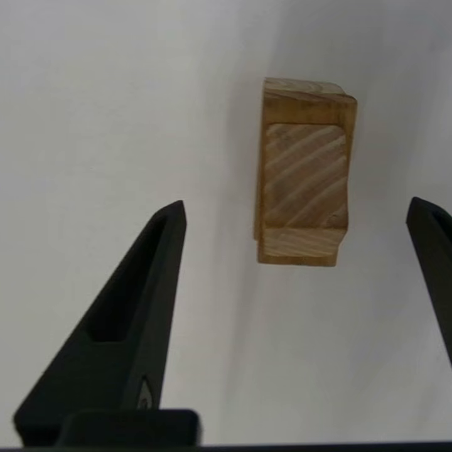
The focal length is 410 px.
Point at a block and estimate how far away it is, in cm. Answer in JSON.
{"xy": [309, 108], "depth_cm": 12.8}
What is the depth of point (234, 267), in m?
0.207
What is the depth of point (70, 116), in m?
0.175
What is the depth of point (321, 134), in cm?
13.0
